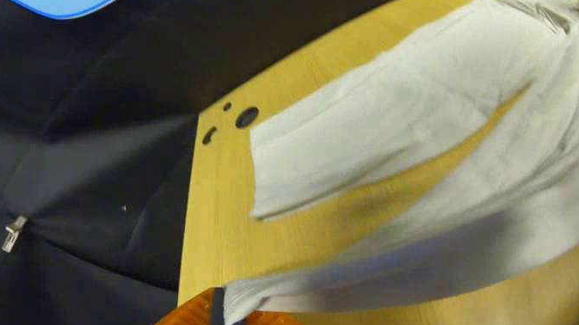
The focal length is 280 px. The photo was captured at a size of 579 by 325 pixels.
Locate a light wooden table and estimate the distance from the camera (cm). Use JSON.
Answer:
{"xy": [229, 232], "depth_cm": 37.3}

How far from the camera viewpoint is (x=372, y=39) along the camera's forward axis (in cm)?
47.7

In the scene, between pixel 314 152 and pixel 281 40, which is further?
pixel 281 40

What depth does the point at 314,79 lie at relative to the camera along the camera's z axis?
501 millimetres

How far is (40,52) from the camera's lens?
0.983 feet

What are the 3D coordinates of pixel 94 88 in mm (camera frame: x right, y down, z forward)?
(-377, -176, 428)

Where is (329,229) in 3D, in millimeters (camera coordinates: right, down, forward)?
(46, 84, 298)

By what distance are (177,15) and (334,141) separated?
0.341 metres

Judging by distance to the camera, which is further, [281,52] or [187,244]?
[281,52]

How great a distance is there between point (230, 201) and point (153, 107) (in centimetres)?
32.9

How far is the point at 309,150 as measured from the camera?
1.211 feet

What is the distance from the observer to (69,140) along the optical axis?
19.31 inches

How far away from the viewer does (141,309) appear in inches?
22.20

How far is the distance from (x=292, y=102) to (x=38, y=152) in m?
0.596

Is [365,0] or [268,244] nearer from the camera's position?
[268,244]

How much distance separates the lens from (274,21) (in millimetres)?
455

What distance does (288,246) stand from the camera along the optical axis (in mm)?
311

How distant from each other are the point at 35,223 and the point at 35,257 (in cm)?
9.9
